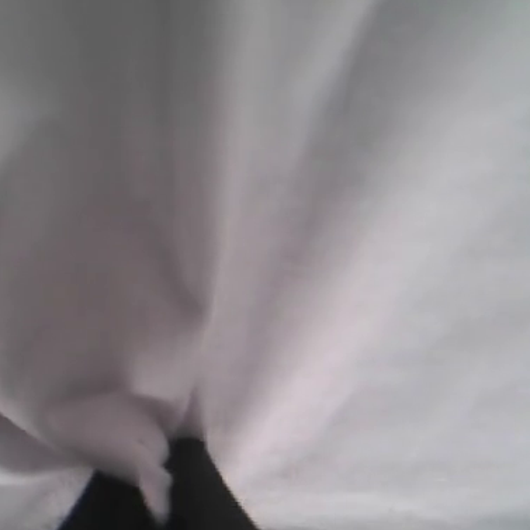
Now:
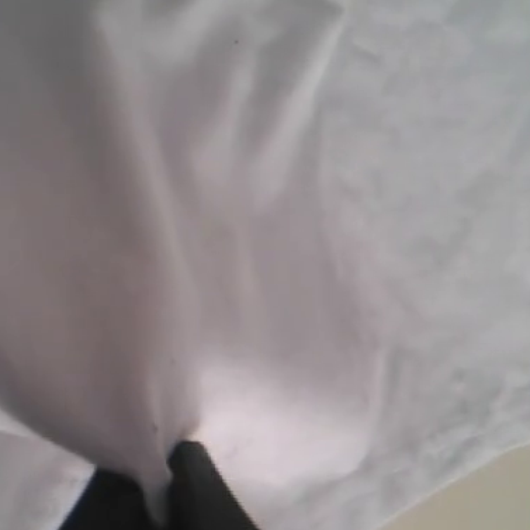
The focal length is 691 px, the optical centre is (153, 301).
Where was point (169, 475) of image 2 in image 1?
on the gripper
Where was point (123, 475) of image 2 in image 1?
on the gripper
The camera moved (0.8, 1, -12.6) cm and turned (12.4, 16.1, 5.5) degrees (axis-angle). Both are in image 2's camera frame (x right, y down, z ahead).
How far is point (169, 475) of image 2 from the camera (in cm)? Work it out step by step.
Same point in image 1: it moves with the camera, so can't triangulate
Estimated depth ≈ 10.3 cm
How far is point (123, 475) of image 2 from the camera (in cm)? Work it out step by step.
Same point in image 1: it moves with the camera, so can't triangulate
Estimated depth ≈ 10.1 cm
